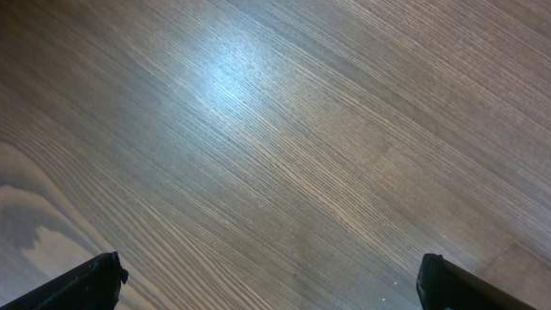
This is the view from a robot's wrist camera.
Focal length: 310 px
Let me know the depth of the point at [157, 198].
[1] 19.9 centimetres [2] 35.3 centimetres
[2] 35.3 centimetres
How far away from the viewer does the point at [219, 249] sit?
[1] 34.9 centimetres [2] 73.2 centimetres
[1] 34.9 centimetres
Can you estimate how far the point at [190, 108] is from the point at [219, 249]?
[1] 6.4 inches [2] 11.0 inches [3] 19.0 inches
[1] 6.4 inches
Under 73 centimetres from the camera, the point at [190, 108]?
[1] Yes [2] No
[1] Yes
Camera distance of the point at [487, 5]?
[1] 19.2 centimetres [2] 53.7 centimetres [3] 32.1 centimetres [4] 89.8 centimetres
[3] 32.1 centimetres
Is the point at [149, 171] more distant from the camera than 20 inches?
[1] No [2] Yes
[1] No
